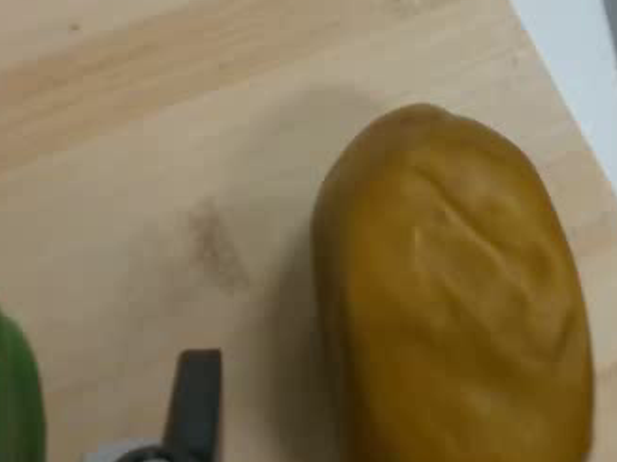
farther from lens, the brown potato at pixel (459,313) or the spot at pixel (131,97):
spot at pixel (131,97)
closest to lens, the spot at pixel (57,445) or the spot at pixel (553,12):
spot at pixel (57,445)
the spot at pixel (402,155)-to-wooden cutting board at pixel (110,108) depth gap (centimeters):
4.8
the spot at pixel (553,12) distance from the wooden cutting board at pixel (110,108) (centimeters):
12.0
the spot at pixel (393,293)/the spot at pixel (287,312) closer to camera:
spot at pixel (393,293)
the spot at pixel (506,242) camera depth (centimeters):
21.5
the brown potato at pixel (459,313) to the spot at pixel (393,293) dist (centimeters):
1.2
